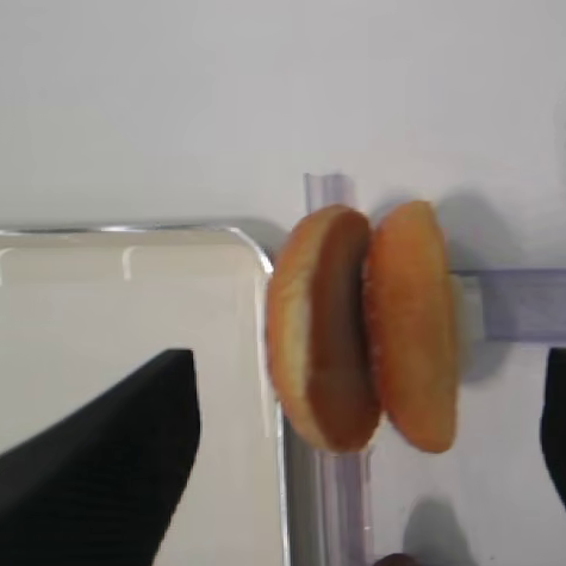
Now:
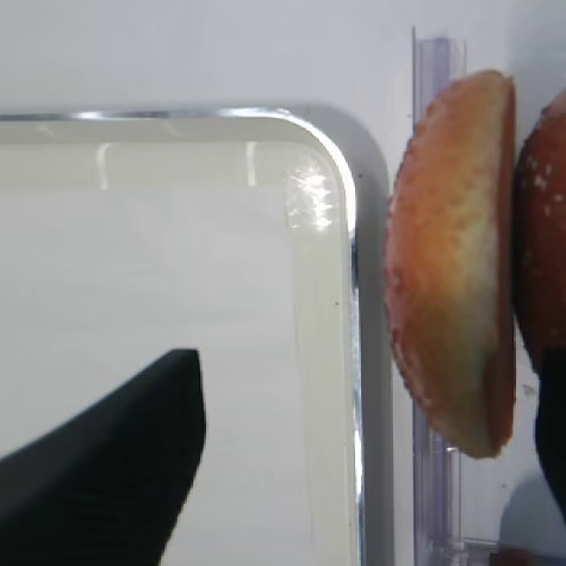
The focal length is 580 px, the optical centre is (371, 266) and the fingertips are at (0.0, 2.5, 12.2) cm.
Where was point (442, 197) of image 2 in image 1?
[281, 283]
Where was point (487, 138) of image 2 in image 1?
[311, 249]
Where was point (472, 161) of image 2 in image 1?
[299, 262]
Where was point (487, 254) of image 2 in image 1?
[303, 315]
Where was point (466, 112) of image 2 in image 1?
[304, 233]
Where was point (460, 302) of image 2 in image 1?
[288, 342]
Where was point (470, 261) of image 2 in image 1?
[293, 319]
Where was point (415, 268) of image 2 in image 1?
[274, 326]
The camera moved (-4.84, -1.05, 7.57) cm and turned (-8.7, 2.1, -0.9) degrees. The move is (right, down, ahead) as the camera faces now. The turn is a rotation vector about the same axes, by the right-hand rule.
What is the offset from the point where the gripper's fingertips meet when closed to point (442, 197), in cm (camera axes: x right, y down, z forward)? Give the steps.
In image 1: (281, 283)
Lens distortion: small
With the camera's turn undone = (281, 283) rotated by (8.7, -2.1, 0.9) degrees = (259, 193)
Shift in x = 259 - 442 = -183 px
Pixels from centre = 259 - 371 = -112 px
Depth = (focal length · move right - pixels from centre · move ahead) / shift = (580 · (-4.84) - (-112) · 7.57) / (-183) = (-2807.2 - (-847.84)) / (-183) = -1959.36 / (-183) = 10.7 cm
Right of the camera = (x - centre x) · depth / focal length = (442 - 371) · 10.7 / 580 = 1.3 cm
Down from the camera = (y - centre y) · depth / focal length = (197 - 266) · 10.7 / 580 = -1.3 cm
From the fingertips = (right, down, depth) - fingertips = (1.3, -1.3, 10.7) - (0.0, 2.5, 12.2) = (1.3, -3.8, -1.5) cm
If I closed now, would that point be between the fingertips? no
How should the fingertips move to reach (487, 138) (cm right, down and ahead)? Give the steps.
In image 1: (311, 249)
Lens distortion: small
With the camera's turn undone = (311, 249) rotated by (8.7, -2.1, 0.9) degrees = (289, 158)
Shift in x = 289 - 487 = -198 px
Pixels from centre = 289 - 371 = -82 px
Depth = (focal length · move right - pixels from centre · move ahead) / shift = (580 · (-4.84) - (-82) · 7.57) / (-198) = (-2807.2 - (-620.74)) / (-198) = -2186.46 / (-198) = 11.0 cm
Right of the camera = (x - centre x) · depth / focal length = (487 - 371) · 11.0 / 580 = 2.2 cm
Down from the camera = (y - centre y) · depth / focal length = (138 - 266) · 11.0 / 580 = -2.4 cm
From the fingertips = (right, down, depth) - fingertips = (2.2, -2.4, 11.0) - (0.0, 2.5, 12.2) = (2.2, -4.9, -1.2) cm
If I closed now, would that point be between the fingertips? no
